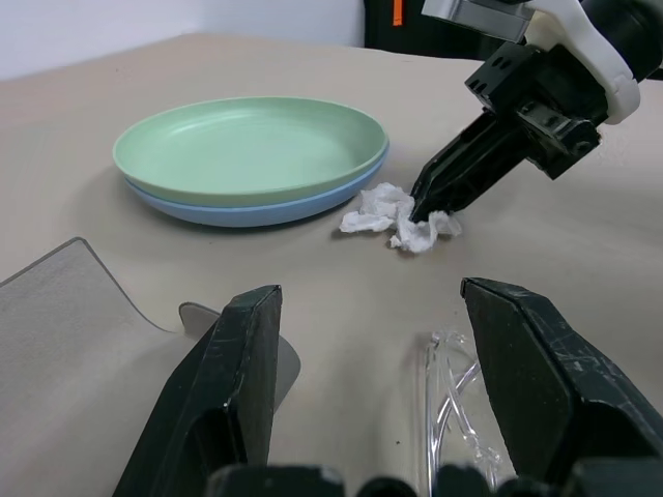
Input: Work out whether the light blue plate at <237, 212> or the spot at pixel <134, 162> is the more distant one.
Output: spot at pixel <134, 162>
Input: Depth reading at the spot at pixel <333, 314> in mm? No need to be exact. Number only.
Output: 203
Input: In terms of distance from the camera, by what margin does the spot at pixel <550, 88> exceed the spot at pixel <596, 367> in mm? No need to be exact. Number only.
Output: 116
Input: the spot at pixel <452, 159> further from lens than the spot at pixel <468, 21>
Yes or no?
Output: Yes
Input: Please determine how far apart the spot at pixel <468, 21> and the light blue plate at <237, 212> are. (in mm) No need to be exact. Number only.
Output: 147
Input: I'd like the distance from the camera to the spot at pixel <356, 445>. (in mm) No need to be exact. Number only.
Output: 152
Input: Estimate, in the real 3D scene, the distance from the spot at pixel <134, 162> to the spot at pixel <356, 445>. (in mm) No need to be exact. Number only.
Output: 239
